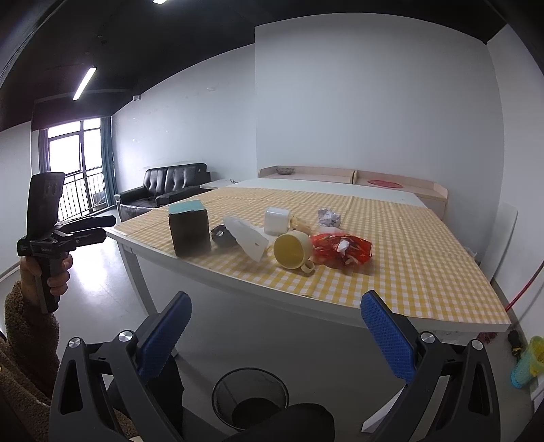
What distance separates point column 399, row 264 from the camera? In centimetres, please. ~39 cm
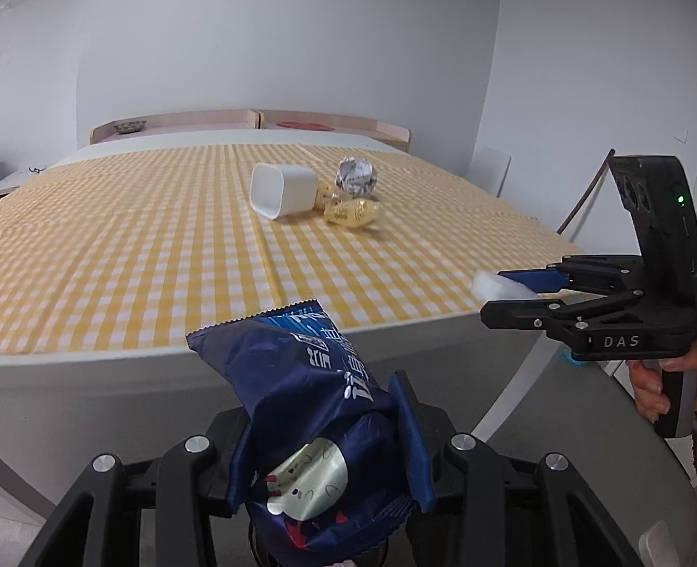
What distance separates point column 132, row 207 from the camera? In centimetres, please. ~35 cm
